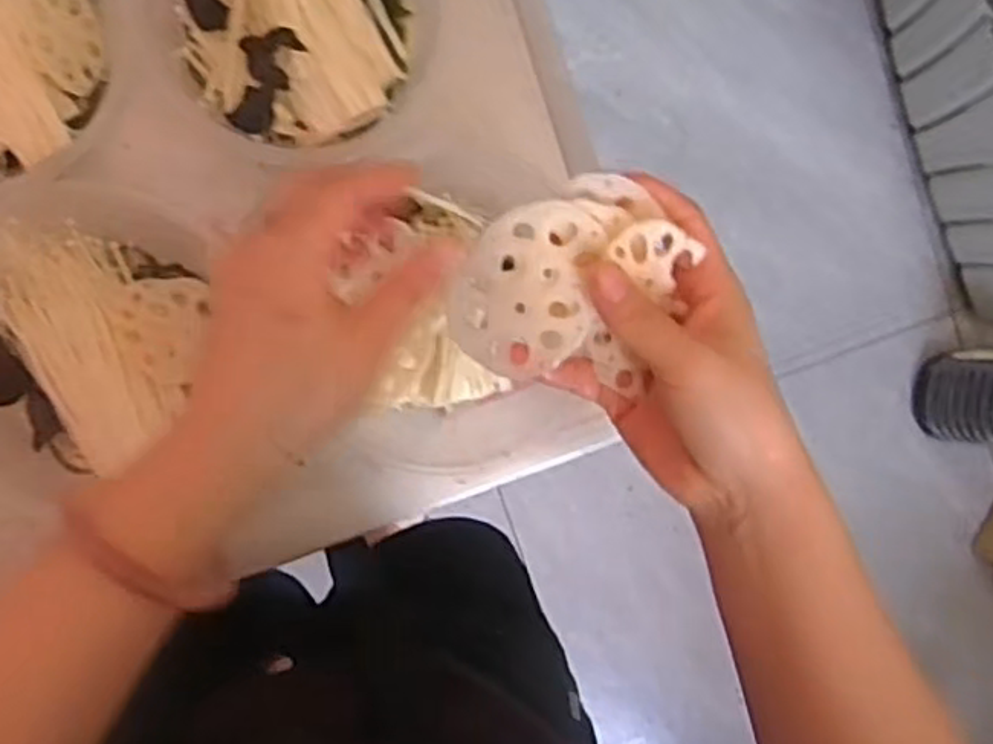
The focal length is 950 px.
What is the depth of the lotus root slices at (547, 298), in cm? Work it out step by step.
Edge pixels: (629, 177), (514, 385)
Actual size ~ 10.3 cm
Size in pixels = sqrt((629 - 514)**2 + (385 - 177)**2) = 238 px
Distance = focal length * actual size / size in pixels = 950 * 10.3 / 238 = 41.1 cm
